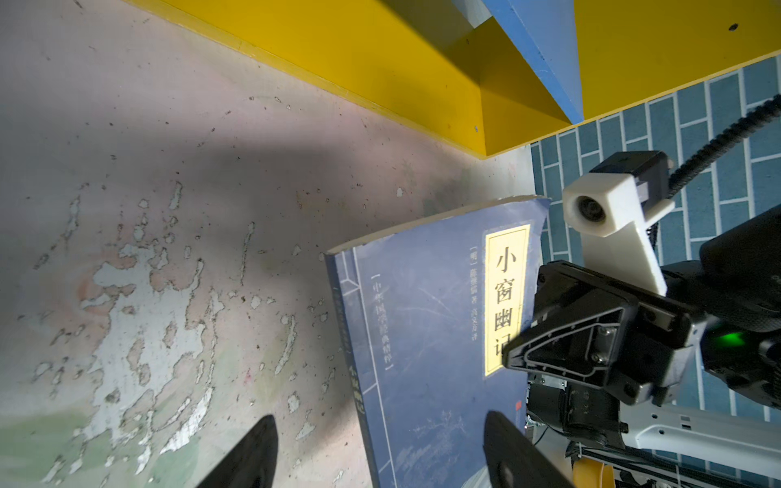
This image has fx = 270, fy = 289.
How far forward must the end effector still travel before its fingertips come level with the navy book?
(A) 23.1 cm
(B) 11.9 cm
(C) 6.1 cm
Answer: (C)
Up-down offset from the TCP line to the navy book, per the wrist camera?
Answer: 1.7 cm up
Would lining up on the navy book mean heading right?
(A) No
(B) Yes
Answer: (B)
